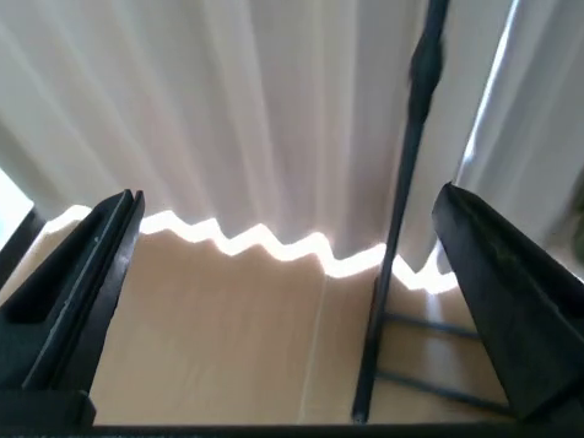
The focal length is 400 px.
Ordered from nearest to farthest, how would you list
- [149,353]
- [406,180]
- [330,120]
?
[406,180] → [330,120] → [149,353]

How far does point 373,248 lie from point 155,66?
77.1cm

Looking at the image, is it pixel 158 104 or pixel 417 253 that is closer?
pixel 158 104

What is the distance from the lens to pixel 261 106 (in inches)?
30.95

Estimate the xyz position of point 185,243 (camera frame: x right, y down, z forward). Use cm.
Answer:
(-38.5, 8.7, 140.3)

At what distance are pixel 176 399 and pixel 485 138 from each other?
1009 mm

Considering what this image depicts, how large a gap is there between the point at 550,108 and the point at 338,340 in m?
0.77

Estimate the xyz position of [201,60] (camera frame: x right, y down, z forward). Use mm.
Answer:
(-165, -288, 708)

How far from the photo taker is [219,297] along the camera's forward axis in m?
1.27

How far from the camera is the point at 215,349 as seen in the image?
1177mm

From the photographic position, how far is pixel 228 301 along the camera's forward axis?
4.139ft

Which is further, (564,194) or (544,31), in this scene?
(564,194)

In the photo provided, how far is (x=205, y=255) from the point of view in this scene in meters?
1.37

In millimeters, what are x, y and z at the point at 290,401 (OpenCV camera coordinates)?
(-8, 496, 1079)

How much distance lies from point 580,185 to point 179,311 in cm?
108.5

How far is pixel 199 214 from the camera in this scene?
1209mm

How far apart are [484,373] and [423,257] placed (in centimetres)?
33.8

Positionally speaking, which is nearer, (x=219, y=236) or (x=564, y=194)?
(x=564, y=194)

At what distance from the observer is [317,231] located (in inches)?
46.01

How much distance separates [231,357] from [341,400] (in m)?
0.33

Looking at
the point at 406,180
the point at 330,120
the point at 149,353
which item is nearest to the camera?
the point at 406,180

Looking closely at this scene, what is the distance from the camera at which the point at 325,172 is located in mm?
939

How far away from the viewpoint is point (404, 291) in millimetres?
1245
